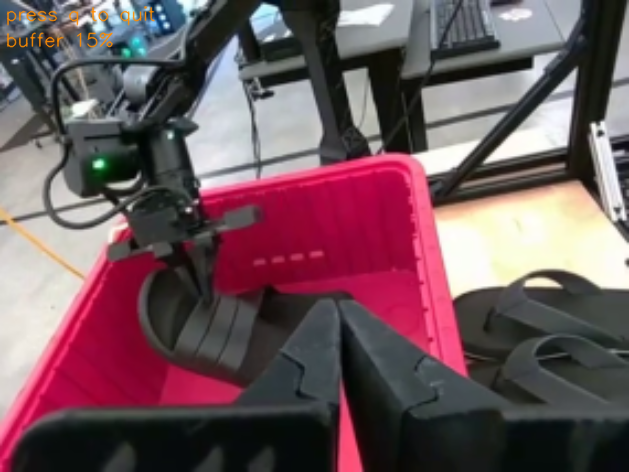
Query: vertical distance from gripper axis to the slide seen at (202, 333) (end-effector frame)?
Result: Down: 219 mm
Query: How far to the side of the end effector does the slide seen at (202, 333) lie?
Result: Left: 123 mm
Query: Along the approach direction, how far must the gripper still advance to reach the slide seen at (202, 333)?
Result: 337 mm
